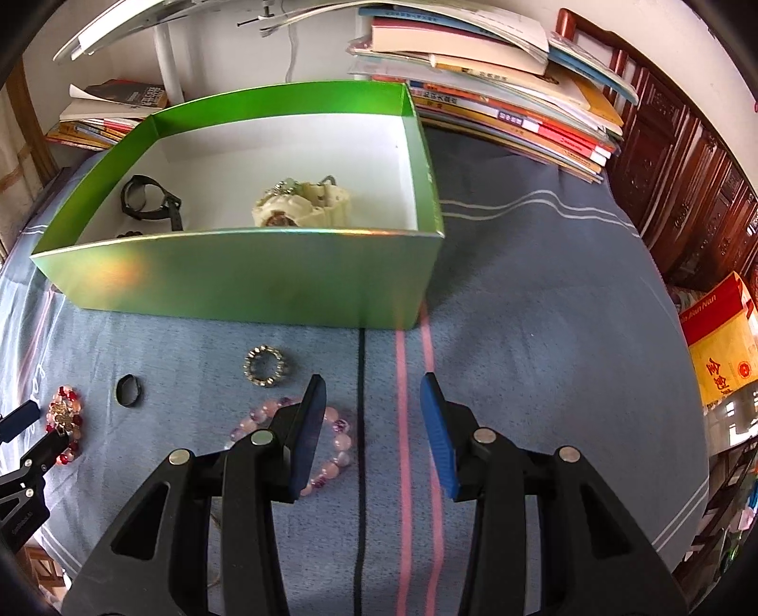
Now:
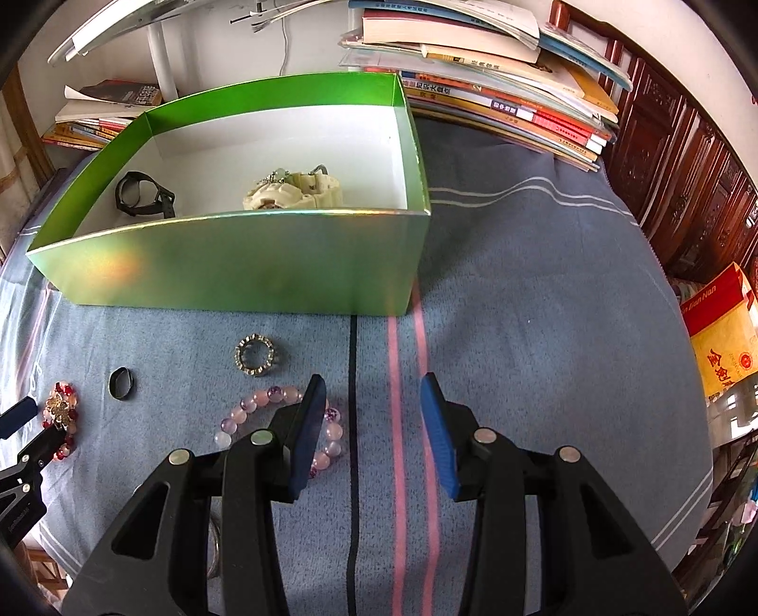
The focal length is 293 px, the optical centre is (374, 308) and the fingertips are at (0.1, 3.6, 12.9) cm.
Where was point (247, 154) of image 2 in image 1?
[254, 160]
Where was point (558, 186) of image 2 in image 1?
[562, 199]
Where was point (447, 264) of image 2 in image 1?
[455, 278]
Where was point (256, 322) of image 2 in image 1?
[265, 333]
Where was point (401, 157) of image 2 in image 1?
[410, 170]
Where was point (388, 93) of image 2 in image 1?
[397, 103]
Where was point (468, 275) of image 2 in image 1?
[475, 289]
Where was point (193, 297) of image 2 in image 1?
[201, 306]
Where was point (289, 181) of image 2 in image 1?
[299, 192]
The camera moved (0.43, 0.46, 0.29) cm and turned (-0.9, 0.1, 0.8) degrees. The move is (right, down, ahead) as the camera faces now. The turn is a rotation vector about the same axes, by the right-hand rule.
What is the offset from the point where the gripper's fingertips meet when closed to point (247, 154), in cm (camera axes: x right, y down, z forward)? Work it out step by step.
Match in image 1: (254, 160)
Lens distortion: too large to triangulate
Estimated depth ≈ 24.0 cm
Right of the camera ≈ -12.5 cm
Down from the camera ≈ -15.1 cm
From the fingertips = (right, down, depth) − fingertips = (-12.5, -15.1, 24.0) − (0.1, 3.6, 12.9) = (-12.6, -18.7, 11.1) cm
Would closing now pinch that exact spot? no
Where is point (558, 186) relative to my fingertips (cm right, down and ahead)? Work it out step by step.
Match in image 1: (562, 199)
Lens distortion: too large to triangulate
Estimated depth ≈ 22.9 cm
Right of the camera ≈ 18.2 cm
Down from the camera ≈ -12.0 cm
From the fingertips = (right, down, depth) − fingertips = (18.2, -12.0, 22.9) − (0.1, 3.6, 12.9) = (18.1, -15.6, 10.0) cm
Would closing now pinch that exact spot? no
